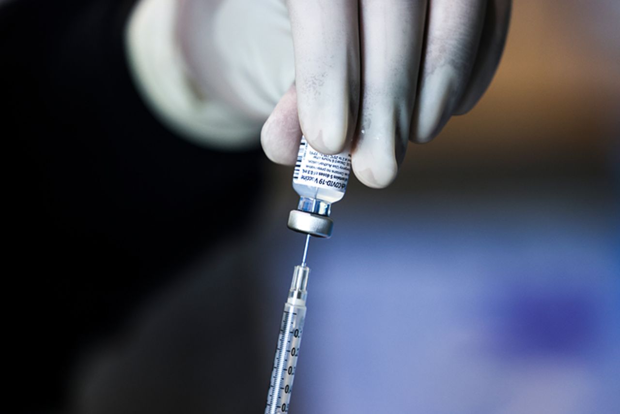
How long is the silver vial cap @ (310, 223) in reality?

13 mm.

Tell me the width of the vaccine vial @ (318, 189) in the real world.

15 mm.

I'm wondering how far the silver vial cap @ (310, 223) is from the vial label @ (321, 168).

17 mm.

